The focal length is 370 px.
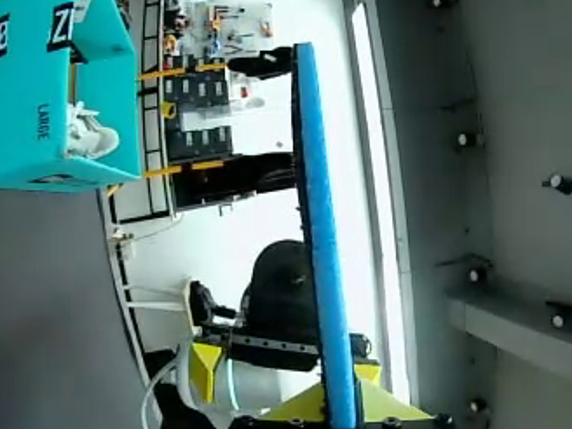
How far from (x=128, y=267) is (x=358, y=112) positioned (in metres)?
2.589

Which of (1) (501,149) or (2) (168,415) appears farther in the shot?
(1) (501,149)

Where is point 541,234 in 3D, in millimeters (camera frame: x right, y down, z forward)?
(1892, 124, 2272)

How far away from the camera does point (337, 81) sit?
3434mm

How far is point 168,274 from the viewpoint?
3.124m

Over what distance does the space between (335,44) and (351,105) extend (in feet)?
2.216

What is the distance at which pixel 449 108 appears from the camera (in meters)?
3.188

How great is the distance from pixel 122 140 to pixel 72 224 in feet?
0.644

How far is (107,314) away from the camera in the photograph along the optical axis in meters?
0.779

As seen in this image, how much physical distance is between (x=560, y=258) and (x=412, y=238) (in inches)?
54.42

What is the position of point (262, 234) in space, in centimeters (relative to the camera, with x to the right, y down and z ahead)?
(-21.1, 17.6, 327.3)

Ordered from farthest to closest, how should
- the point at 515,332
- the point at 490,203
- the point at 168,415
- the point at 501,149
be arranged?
the point at 490,203, the point at 501,149, the point at 515,332, the point at 168,415

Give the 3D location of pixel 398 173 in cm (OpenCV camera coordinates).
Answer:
(98.0, -37.0, 312.7)

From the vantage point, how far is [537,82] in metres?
2.089

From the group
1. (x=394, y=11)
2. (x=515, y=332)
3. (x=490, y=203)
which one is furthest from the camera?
(x=394, y=11)

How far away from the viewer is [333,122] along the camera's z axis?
3420 mm

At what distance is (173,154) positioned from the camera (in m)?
2.711

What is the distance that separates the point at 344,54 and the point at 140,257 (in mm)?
2726

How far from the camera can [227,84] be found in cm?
277.7

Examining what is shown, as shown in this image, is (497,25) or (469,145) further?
(469,145)

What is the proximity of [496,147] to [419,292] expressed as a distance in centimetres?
151.3

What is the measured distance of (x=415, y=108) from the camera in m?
3.167

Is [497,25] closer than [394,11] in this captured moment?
Yes
